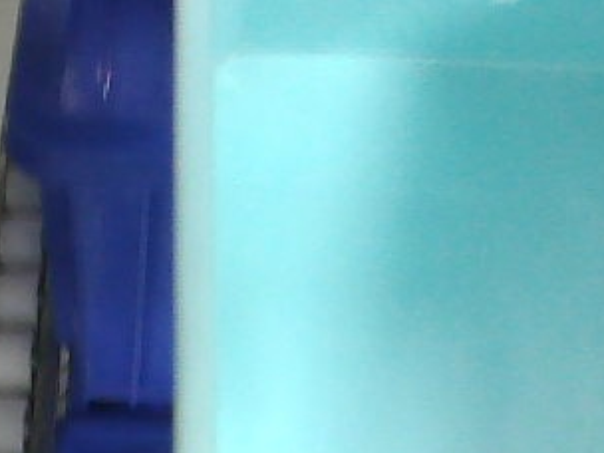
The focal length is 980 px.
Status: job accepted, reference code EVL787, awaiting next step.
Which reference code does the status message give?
The reference code is EVL787.
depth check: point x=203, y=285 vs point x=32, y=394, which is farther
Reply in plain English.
Point x=32, y=394 is further away.
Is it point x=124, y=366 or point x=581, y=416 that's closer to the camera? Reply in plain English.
Point x=581, y=416, it seems.
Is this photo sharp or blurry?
The photo is blurry, with soft edges and little fine detail.
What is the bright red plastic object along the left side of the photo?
It's dark blue, not red.
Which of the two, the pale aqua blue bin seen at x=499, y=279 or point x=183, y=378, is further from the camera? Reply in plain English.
The pale aqua blue bin seen at x=499, y=279 is farther.
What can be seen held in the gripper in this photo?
No gripper fingers or held object can be seen in this view.
